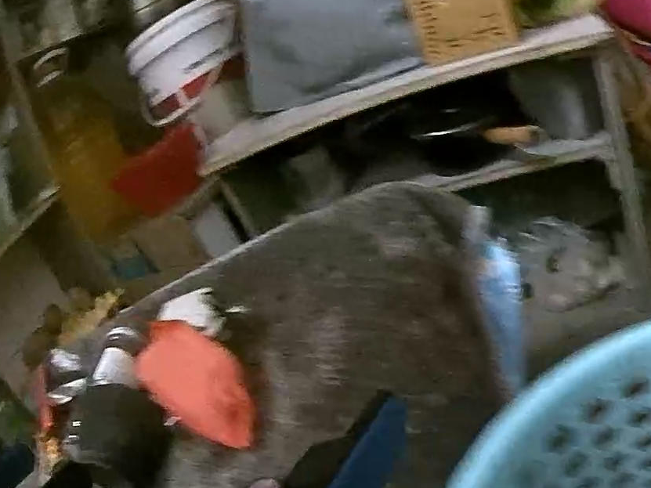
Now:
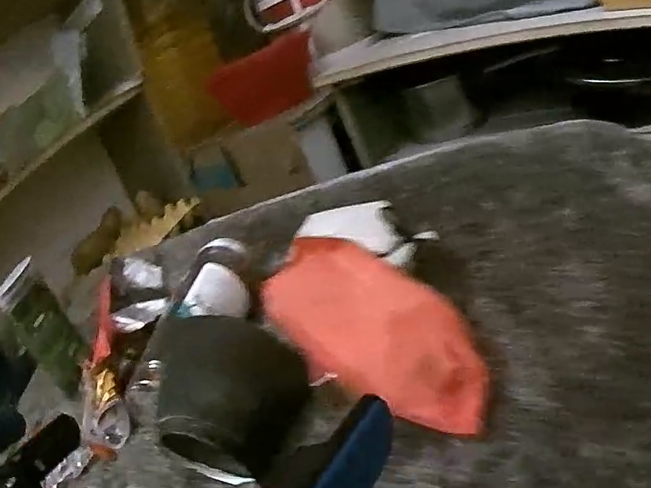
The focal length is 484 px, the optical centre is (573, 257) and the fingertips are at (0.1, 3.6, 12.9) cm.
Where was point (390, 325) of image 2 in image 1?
[205, 379]
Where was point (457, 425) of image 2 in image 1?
[237, 442]
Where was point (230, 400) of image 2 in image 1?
[120, 439]
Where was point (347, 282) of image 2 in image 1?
[183, 351]
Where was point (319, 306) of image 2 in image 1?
[168, 370]
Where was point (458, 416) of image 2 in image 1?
[237, 436]
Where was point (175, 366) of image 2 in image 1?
[86, 422]
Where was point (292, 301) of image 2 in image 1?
[154, 368]
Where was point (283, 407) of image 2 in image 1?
[156, 443]
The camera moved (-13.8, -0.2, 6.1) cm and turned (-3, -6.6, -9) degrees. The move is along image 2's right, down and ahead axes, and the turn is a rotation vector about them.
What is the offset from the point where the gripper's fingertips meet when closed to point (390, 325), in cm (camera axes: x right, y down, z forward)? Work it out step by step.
Same point in image 1: (205, 379)
Lens distortion: too large to triangulate
Estimated depth ≈ 21.3 cm
Right of the camera ≈ -8.5 cm
Down from the camera ≈ 3.2 cm
From the fingertips = (right, down, depth) − fingertips = (-8.5, 3.2, 21.3) − (0.1, 3.6, 12.9) = (-8.6, -0.4, 8.4) cm
Between the fingers? no
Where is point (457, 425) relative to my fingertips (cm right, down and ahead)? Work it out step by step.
Same point in image 1: (237, 442)
Lens distortion: too large to triangulate
Estimated depth ≈ 18.7 cm
Right of the camera ≈ -4.8 cm
Down from the camera ≈ 6.9 cm
From the fingertips = (right, down, depth) − fingertips = (-4.8, 6.9, 18.7) − (0.1, 3.6, 12.9) = (-4.9, 3.3, 5.8) cm
Between the fingers? no
